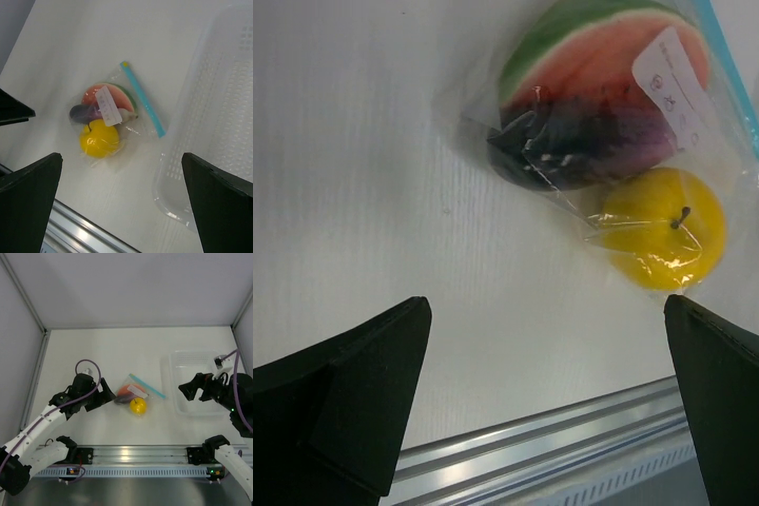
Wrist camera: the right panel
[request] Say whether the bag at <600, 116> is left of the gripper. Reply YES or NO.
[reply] NO
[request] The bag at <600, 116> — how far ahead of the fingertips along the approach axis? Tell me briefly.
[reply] To be level with the bag at <600, 116>, the gripper must still advance 4.7 inches.
